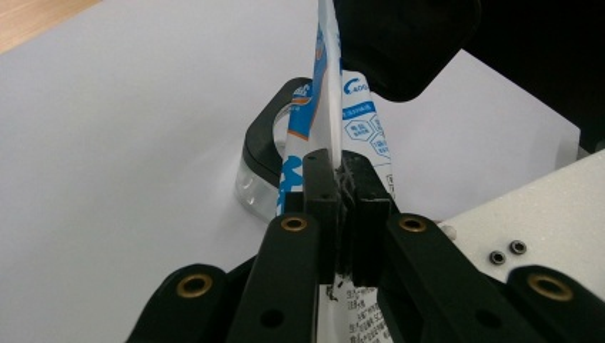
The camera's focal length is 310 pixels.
How far does the camera sit from the point at (183, 77)? A rough figure will do. Say it as you would aloud.

Twenty-seven centimetres.

Tell me how far into the scene the point at (153, 112) sits, measured from the camera. A rough figure will do. Say it as you would aloud.

Twenty-five centimetres.

How far into the scene is the point at (528, 243), counting from the camera? A rough figure will do. Say it as you would aloud.

Ten centimetres.

